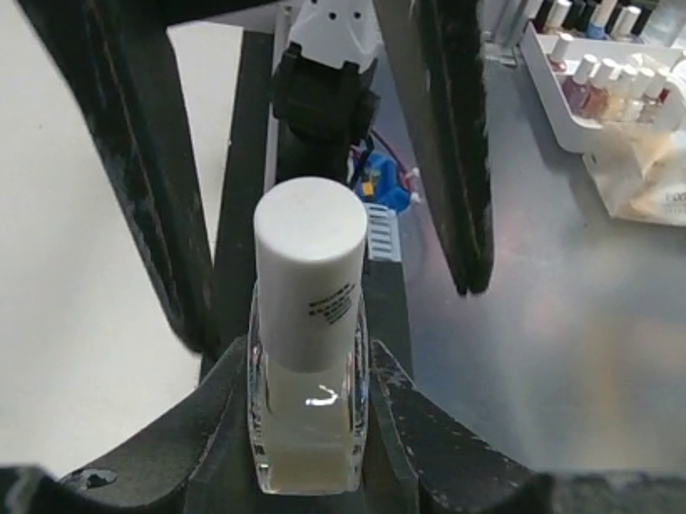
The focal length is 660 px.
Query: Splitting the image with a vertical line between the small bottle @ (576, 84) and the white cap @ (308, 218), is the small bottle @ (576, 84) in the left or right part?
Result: right
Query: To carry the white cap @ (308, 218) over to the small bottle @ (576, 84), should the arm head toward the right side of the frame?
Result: yes
